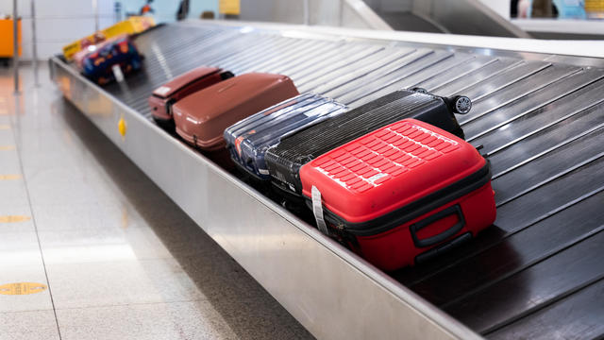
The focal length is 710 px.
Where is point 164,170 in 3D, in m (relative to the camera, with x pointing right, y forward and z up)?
(-0.75, 3.90, 0.00)

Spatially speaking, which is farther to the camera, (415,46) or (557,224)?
(415,46)

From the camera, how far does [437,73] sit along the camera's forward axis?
11.5ft

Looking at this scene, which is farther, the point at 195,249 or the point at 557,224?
the point at 195,249

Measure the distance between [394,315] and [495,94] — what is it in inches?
63.2

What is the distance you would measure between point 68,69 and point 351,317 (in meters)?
7.35

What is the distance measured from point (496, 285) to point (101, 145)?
537 cm

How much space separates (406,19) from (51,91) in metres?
6.44

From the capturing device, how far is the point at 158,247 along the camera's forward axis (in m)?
3.72

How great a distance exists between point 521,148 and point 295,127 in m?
0.92

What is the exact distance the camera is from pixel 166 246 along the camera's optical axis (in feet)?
12.3

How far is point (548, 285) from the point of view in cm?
179

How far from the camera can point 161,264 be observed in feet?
11.3

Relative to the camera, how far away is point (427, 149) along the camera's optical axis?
203 cm

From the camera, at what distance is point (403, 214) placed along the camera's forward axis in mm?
1902

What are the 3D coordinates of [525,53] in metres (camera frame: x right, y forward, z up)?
(0.99, 3.17, 0.52)

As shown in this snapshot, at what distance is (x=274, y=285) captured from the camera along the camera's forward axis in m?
2.40

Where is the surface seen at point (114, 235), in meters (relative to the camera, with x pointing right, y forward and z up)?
(-1.02, 3.88, -0.36)

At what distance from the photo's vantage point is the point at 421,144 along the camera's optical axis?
2076 mm

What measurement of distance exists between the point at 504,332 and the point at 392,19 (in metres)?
5.15

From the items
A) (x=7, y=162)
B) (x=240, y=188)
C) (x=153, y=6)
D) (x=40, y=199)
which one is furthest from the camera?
(x=153, y=6)

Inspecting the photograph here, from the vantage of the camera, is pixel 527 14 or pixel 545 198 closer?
pixel 545 198

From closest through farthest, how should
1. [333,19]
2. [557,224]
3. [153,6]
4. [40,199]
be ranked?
[557,224] < [40,199] < [333,19] < [153,6]
